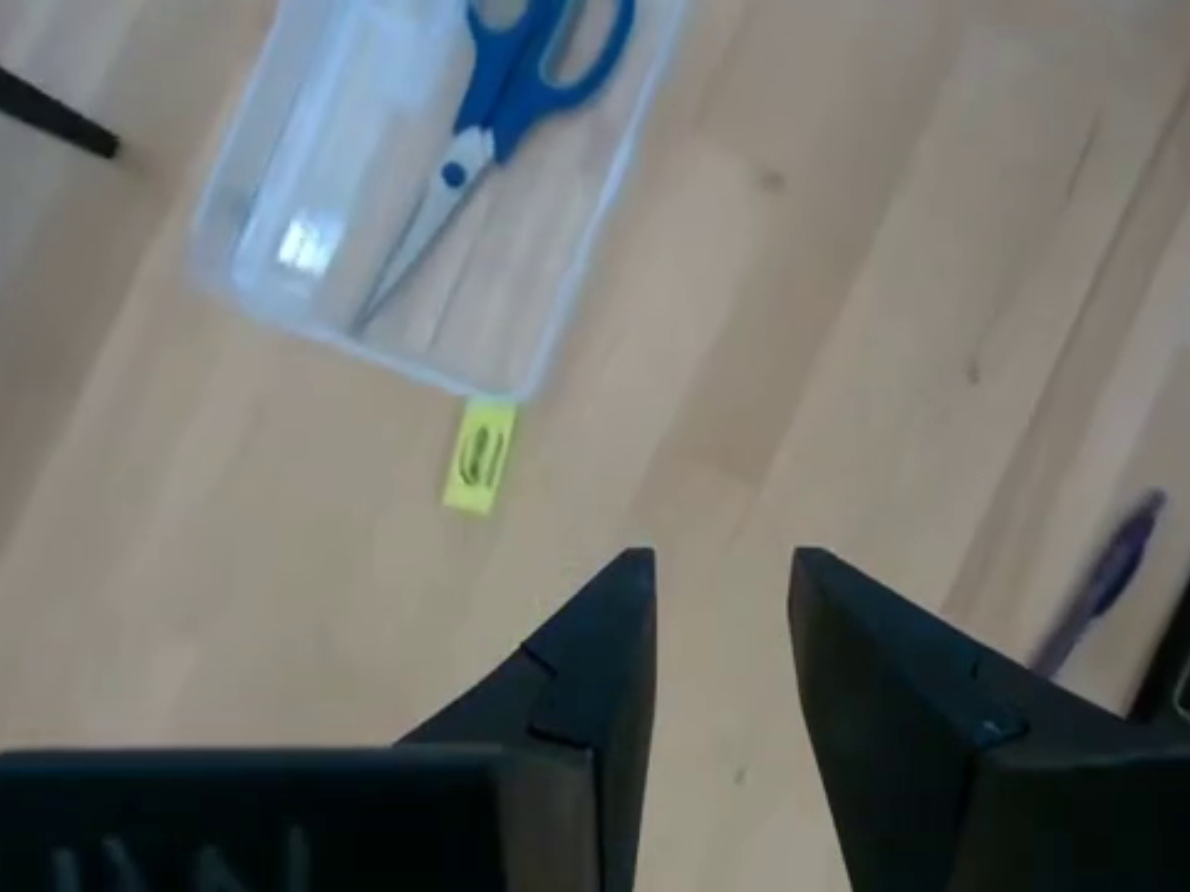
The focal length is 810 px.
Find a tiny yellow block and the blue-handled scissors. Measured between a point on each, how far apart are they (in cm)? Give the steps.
Tiny yellow block: at (479, 457), depth ≈ 34.1 cm
Blue-handled scissors: at (514, 97), depth ≈ 34.3 cm
Gap across the image ≈ 15.5 cm
Depth gap = 34.3 - 34.1 = 0.2 cm
Distance = √(gap across the image² + depth gap²) = √(15.5² + 0.2²) = 15.5 cm
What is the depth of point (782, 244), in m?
0.347
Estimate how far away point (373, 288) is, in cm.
34.3
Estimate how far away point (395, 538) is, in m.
0.341
